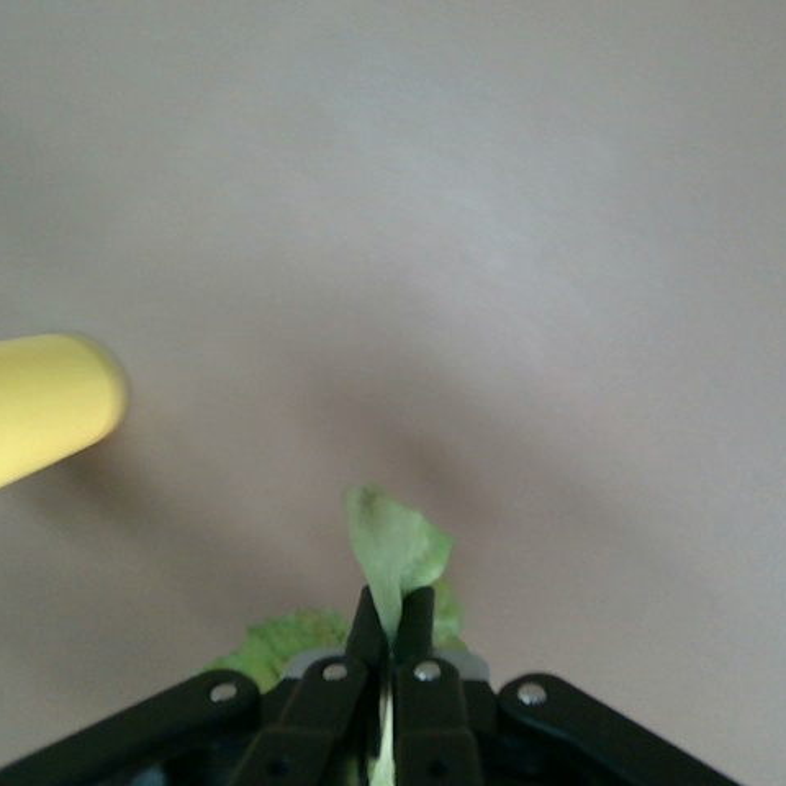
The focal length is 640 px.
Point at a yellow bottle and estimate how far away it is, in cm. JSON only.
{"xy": [4, 408], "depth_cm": 25.0}
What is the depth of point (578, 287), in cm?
32.5
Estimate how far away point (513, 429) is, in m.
0.337
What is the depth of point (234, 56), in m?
0.312
